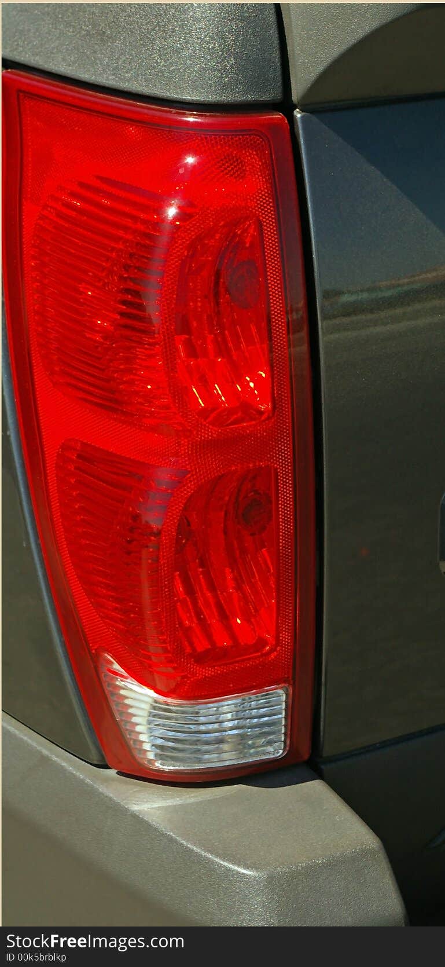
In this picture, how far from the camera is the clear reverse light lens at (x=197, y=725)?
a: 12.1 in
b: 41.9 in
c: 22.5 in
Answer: b
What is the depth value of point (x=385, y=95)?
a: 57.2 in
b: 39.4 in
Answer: b
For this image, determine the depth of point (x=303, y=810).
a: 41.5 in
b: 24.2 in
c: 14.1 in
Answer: a
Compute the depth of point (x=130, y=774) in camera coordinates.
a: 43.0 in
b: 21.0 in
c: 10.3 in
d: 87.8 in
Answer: a
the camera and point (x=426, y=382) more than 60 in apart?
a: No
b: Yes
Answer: a
